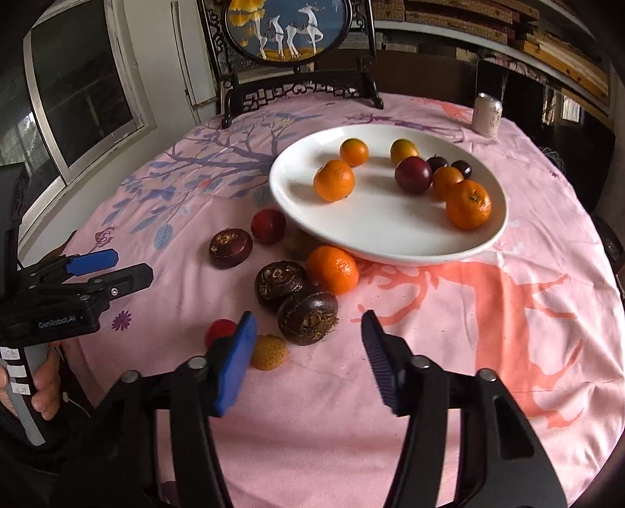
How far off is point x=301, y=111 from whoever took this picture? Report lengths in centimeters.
Roughly 48.1 centimeters.
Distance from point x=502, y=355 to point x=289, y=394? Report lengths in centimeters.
Looks like 15.4 centimeters.
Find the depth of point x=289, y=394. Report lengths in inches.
5.2 inches from the camera.
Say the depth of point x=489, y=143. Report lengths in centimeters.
Its depth is about 32.5 centimeters.
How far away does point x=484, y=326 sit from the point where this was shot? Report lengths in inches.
Depth: 5.5 inches.
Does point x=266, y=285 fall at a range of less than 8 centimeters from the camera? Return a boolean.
False
